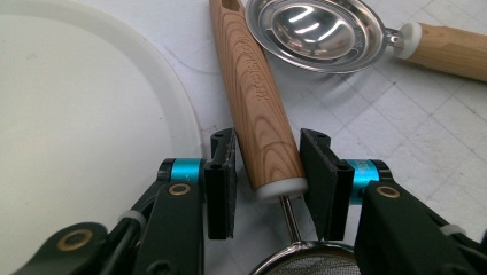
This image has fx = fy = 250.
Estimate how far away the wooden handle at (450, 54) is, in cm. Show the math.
Physical size ~ 2.0 cm
Opposite edges: (447, 71), (457, 29)
Size in pixels = sqrt((457 - 447)**2 + (71 - 29)**2) = 43 px
Depth = focal length * physical size / size in pixels = 250 * 2.0 / 43 = 11.6 cm
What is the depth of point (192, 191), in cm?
6.4
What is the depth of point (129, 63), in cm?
11.7
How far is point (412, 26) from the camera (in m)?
0.122
